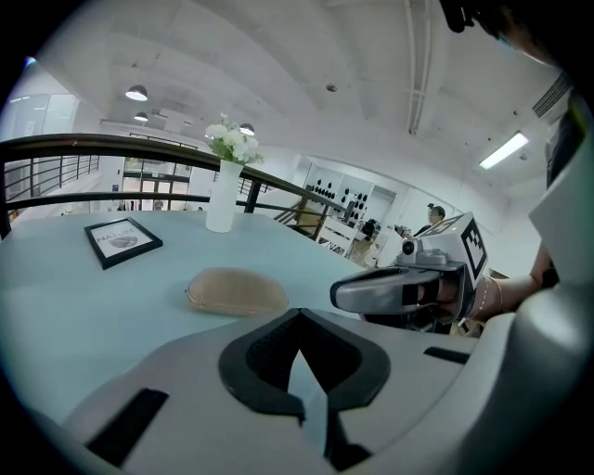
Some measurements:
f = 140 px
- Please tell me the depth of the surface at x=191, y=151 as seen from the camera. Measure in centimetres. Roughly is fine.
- It's roughly 49 centimetres from the lens.
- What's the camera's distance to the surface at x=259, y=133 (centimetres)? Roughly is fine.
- 426 centimetres, roughly.
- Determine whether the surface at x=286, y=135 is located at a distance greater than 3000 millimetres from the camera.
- yes
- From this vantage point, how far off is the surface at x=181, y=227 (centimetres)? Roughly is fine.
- It's 38 centimetres away.
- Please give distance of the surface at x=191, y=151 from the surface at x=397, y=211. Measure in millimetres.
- They're about 3958 millimetres apart.
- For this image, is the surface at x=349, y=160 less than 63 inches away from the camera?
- no
